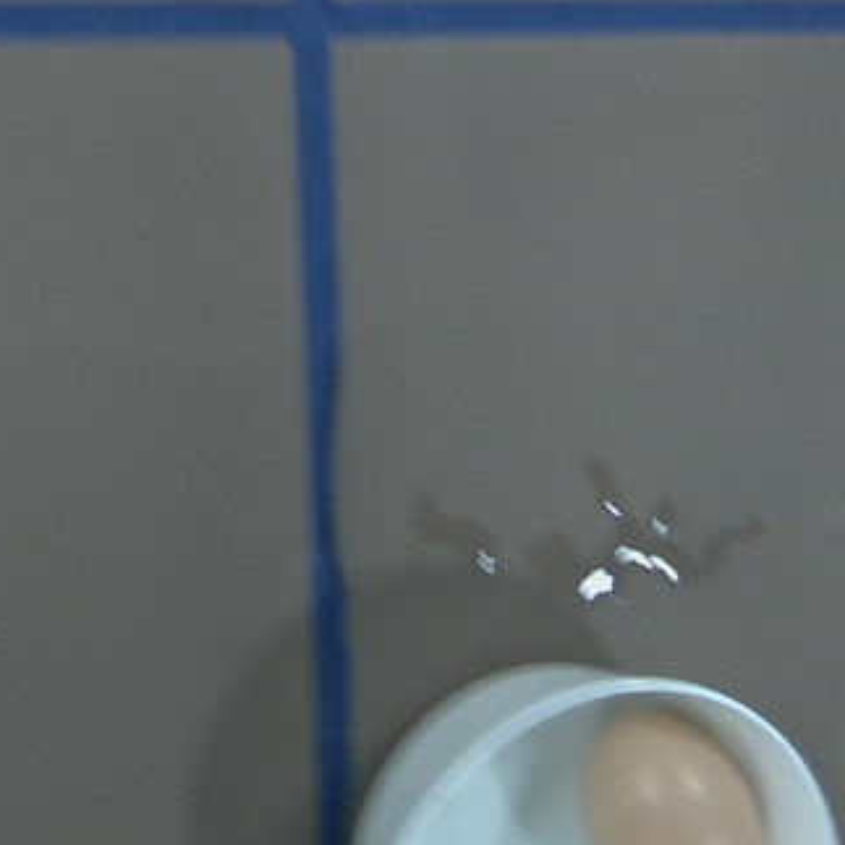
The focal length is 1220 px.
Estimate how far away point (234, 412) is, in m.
0.303
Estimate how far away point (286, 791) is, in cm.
30.8
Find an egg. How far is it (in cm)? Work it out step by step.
Location: (676, 820)
Opposite edges: (584, 809), (759, 809)
Size in pixels = 759 - 584 = 175 px
Physical size ≈ 4.3 cm
Distance = focal length * physical size / size in pixels = 1220 * 4.3 / 175 = 30.0 cm
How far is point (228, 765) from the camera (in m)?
0.304
